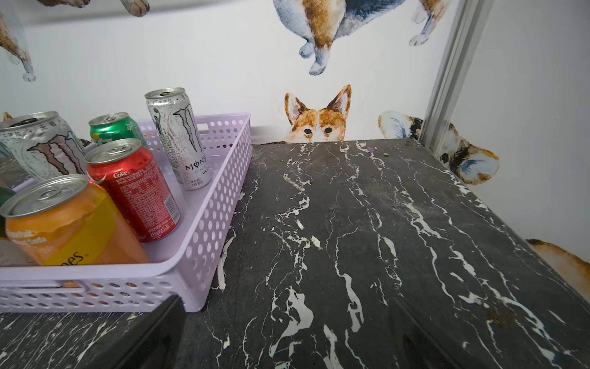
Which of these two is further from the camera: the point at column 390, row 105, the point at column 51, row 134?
the point at column 390, row 105
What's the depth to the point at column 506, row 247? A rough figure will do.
about 23 cm
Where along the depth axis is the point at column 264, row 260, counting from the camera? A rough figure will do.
about 24 cm
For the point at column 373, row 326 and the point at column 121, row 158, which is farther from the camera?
the point at column 121, row 158
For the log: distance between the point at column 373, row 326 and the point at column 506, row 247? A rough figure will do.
about 18 cm
